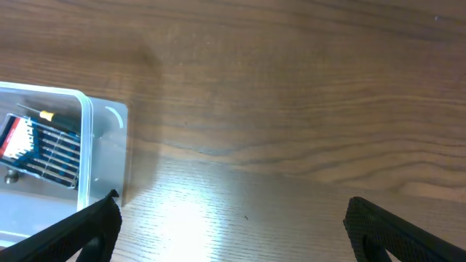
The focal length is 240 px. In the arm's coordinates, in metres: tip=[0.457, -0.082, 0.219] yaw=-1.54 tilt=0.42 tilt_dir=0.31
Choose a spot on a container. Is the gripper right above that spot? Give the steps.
Container: at (38, 202)
Spot straight below the gripper: (251, 151)
Gap right in the picture ≈ -0.337 m
Gap up in the picture ≈ -0.092 m
Picture right, in the arm's axes = (cos(yaw), sin(yaw)) = (cos(-1.54), sin(-1.54)) = (0.031, -1.000)
Picture up, in the arm's axes = (-sin(yaw), cos(yaw)) = (1.000, 0.031)
Move = gap right × picture right + gap up × picture up = -0.337 × (0.031, -1.000) + (-0.092) × (1.000, 0.031) = (-0.102, 0.334) m
Target = tip + move = (0.457, -0.082) + (-0.102, 0.334) = (0.355, 0.252) m
Length of the move = √((-0.102)² + 0.334²) = 0.349 m
Lined up (within 0.02 m)? 0.349 ≥ 0.02, so no
